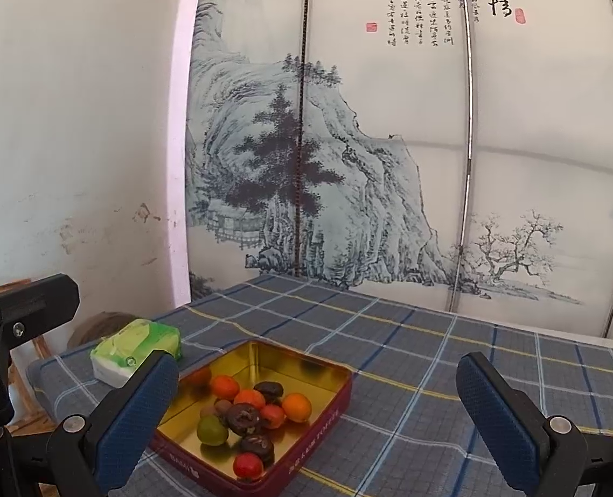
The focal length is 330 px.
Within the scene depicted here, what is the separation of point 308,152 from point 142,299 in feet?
2.787

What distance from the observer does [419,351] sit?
572 mm

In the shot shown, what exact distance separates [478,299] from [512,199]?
0.296 meters

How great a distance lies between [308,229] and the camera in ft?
3.380

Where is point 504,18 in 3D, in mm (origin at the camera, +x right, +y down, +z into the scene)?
(558, -663, 649)

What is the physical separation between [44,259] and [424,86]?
126.3 cm

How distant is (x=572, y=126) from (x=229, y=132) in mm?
1073

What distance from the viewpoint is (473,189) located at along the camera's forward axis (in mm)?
805

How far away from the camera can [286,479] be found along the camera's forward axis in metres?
0.278

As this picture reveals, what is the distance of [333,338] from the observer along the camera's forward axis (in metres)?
0.624

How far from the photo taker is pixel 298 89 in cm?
94.9

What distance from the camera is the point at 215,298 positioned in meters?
0.797

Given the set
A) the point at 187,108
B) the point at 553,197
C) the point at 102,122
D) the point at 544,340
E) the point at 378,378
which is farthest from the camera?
the point at 187,108

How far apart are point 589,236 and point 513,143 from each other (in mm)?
327

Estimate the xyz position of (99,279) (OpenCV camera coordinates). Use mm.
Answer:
(-744, 108, 1022)

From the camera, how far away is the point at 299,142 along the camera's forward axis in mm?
985

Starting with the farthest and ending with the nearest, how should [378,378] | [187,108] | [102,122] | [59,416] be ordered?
1. [187,108]
2. [102,122]
3. [378,378]
4. [59,416]

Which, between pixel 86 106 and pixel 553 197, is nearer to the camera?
pixel 553 197

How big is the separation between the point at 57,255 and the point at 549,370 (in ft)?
4.433

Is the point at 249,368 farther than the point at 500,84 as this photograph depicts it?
No

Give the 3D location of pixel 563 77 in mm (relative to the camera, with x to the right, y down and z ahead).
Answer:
(688, -470, 606)

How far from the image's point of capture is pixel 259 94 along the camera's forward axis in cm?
100.5
